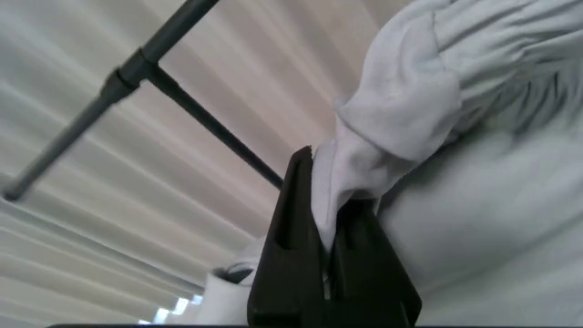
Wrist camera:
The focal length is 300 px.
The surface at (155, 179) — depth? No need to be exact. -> 1.3 meters
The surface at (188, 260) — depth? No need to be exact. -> 1.6 meters
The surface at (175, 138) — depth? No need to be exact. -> 1.2 meters
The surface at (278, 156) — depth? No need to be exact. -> 1.3 meters
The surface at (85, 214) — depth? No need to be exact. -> 1.3 meters
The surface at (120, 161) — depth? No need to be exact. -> 1.2 meters
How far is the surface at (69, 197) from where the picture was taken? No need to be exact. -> 1.2 meters
